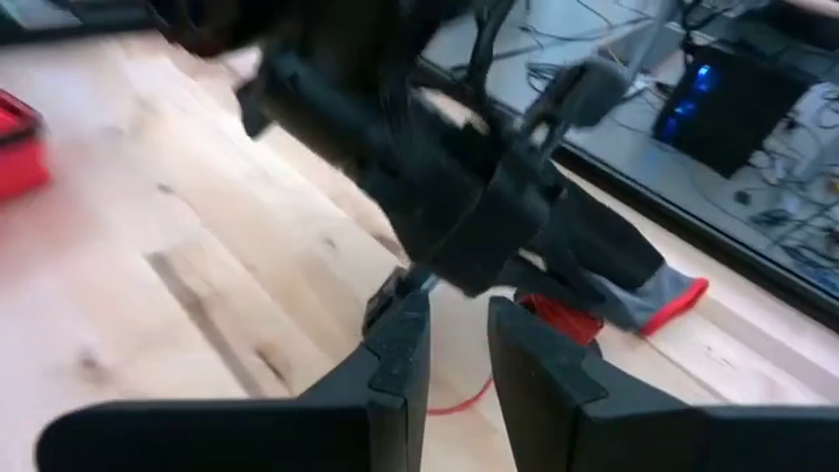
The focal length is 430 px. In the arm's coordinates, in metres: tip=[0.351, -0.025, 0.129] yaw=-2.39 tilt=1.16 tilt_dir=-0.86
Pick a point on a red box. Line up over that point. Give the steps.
Red box: pixel (24, 172)
Going straight down, the gripper lands: below the image
Offset right in the image: about -0.265 m
Offset up in the image: about 0.163 m
Image right, in the arm's axes = (cos(yaw), sin(yaw)) = (cos(-2.39), sin(-2.39)) = (-0.731, -0.683)
Image up, in the arm's axes = (-sin(yaw), cos(yaw)) = (0.683, -0.731)
Move = offset right * image right + offset up * image up = -0.265 * (-0.731, -0.683) + 0.163 * (0.683, -0.731) = (0.305, 0.062) m
Target = tip + move = (0.351, -0.025) + (0.305, 0.062) = (0.656, 0.037) m
Length of the move = sqrt(0.305^2 + 0.062^2) = 0.311 m
Lined up before the move (within 0.02 m)? 0.311 >= 0.02, so no
